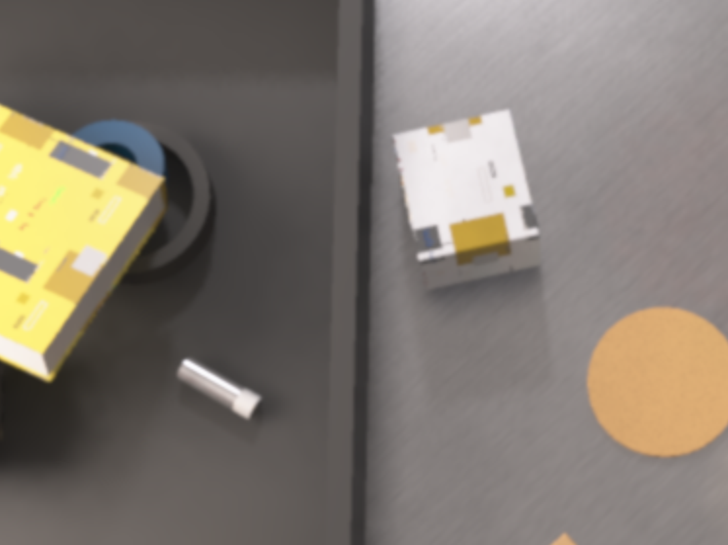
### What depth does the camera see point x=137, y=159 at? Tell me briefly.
Somewhere near 103.8 centimetres.

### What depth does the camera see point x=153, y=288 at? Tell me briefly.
Somewhere near 106.4 centimetres.

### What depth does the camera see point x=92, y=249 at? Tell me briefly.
Somewhere near 97.2 centimetres.

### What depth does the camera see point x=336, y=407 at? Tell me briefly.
Somewhere near 95.7 centimetres.

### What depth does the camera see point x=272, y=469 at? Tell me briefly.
Somewhere near 102.4 centimetres.

